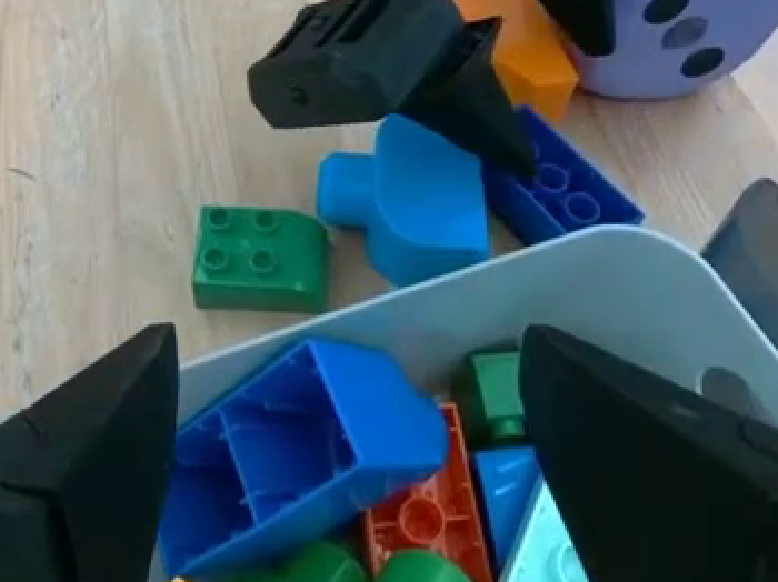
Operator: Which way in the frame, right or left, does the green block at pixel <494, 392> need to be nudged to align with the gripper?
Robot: left
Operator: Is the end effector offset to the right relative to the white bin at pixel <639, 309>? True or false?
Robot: False
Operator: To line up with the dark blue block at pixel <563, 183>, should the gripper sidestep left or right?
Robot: right
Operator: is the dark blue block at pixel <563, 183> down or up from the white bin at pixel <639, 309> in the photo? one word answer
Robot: up
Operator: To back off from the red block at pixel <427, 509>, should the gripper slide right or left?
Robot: left
